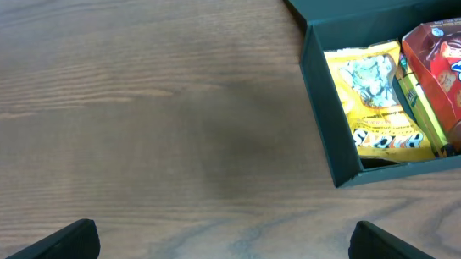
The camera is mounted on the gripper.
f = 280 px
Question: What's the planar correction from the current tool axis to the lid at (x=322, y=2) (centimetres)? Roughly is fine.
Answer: 13 to the right; 7 up

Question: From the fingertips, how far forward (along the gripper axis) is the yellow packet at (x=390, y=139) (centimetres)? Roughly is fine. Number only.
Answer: 20

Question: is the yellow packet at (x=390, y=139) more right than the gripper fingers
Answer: Yep.

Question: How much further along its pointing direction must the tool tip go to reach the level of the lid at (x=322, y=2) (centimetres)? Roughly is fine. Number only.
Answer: 32

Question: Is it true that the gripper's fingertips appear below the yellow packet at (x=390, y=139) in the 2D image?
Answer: Yep.

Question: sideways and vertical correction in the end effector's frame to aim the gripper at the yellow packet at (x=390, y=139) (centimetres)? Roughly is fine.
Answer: 19 to the right; 6 down

